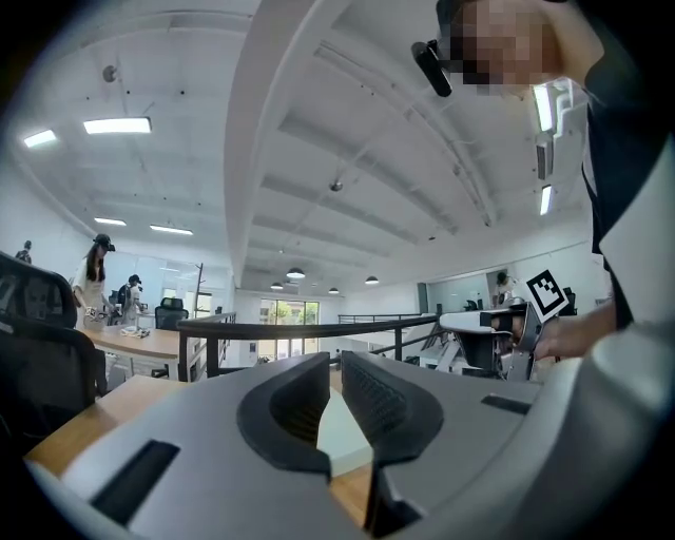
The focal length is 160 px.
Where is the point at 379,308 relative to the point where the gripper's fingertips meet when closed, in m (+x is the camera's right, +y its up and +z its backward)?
(1.968, -1.642, -7.046)

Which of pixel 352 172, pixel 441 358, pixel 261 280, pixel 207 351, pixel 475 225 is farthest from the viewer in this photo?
pixel 261 280

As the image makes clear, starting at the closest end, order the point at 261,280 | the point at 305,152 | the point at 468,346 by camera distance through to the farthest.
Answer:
the point at 468,346, the point at 305,152, the point at 261,280

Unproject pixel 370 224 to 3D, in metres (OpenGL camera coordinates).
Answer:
(1.010, 1.419, -4.542)

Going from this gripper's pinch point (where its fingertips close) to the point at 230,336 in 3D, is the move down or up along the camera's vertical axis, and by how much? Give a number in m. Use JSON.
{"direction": "down", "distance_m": 0.278}

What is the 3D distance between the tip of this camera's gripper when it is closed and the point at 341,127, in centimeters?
298.8

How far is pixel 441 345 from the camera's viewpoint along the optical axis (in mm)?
1252

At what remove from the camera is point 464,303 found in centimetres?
531.5

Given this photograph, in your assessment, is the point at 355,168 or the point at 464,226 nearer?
the point at 355,168

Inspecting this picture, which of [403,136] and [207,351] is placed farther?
[403,136]

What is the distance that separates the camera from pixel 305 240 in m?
5.530

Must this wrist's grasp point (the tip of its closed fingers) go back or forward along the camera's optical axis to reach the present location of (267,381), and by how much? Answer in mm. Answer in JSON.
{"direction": "back", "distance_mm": 47}

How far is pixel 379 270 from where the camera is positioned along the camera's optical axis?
7.378 m

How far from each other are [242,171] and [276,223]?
3677 mm

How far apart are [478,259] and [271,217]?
6918mm

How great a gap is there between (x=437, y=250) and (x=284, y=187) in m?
5.657

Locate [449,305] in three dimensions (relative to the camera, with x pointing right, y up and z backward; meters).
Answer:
(4.668, -1.375, -5.702)

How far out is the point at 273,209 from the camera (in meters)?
4.015

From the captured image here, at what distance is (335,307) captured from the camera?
7905mm

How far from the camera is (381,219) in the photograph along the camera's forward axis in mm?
4666

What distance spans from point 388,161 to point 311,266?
5.624 metres

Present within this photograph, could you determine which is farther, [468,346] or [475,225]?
[475,225]

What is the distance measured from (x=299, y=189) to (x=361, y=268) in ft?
17.527

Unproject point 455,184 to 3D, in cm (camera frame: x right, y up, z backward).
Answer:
(266.9, 198.7, -283.4)

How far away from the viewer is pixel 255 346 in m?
6.873

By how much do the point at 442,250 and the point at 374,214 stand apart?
10.427ft

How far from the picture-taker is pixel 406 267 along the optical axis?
644.1 cm
